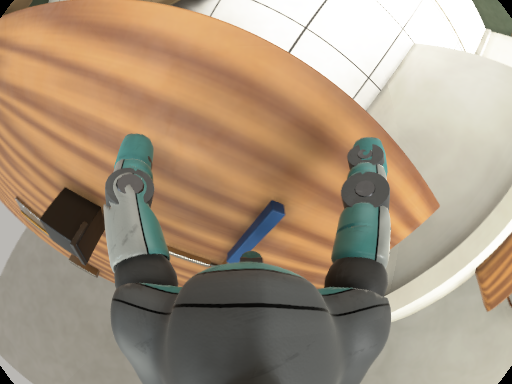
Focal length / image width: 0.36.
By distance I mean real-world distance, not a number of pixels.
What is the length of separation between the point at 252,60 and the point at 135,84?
0.094m

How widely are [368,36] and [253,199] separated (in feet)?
3.469

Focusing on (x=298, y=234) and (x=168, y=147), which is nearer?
(x=168, y=147)

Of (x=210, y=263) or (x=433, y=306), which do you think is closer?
(x=210, y=263)

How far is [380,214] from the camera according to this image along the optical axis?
0.198 feet

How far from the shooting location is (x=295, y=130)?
140 mm

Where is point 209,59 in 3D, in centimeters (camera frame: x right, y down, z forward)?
(-3.2, -9.2, 10.4)

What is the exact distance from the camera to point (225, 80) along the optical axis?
0.115 metres

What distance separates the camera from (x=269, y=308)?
2.6 centimetres

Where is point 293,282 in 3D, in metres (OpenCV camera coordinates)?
(0.007, 0.017, 0.032)

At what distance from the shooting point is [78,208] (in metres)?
0.175

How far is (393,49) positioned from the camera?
597mm

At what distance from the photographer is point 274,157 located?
0.512 ft

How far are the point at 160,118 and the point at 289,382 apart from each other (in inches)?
6.58

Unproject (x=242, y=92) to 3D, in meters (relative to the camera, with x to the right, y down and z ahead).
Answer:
(-0.010, -0.071, 0.121)

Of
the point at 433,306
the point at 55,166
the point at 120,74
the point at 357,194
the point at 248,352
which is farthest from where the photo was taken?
the point at 433,306

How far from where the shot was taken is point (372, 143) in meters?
0.088

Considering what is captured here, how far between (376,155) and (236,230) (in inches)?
6.93

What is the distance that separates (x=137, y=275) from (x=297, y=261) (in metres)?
0.260

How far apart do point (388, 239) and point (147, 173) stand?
0.107 m

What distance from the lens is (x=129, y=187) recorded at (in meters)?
0.064

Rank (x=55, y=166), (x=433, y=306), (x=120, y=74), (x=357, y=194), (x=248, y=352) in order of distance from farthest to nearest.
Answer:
(x=433, y=306) > (x=55, y=166) > (x=120, y=74) > (x=357, y=194) > (x=248, y=352)

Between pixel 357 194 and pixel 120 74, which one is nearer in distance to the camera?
pixel 357 194
